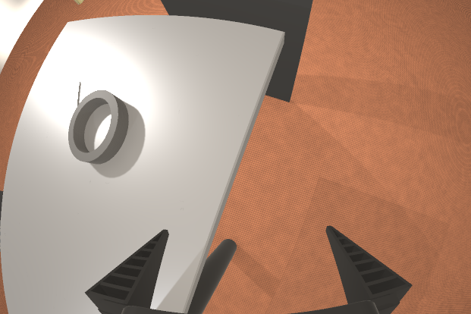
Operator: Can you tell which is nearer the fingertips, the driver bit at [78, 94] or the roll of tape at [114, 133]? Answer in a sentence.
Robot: Of the driver bit at [78, 94] and the roll of tape at [114, 133], the one with less distance to the fingertips is the roll of tape.
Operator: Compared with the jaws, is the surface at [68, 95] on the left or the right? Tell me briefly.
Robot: Measured against the claw, the surface at [68, 95] lies left.
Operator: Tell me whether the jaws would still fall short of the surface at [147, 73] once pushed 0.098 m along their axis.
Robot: yes
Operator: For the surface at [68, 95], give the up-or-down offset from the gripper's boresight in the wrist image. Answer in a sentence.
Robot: In the gripper frame, the vertical correction needed to align with the surface at [68, 95] is 0.078 m up.
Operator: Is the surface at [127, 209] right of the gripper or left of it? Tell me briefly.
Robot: Measured against the claw, the surface at [127, 209] lies left.
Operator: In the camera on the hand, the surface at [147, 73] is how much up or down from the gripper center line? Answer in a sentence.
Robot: To line the gripper up with the surface at [147, 73] in its own frame, it must move 0.091 m up.
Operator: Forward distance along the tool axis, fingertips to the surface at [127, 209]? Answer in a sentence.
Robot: Along the tool axis, the surface at [127, 209] sits beyond the tool tip by 0.102 m.
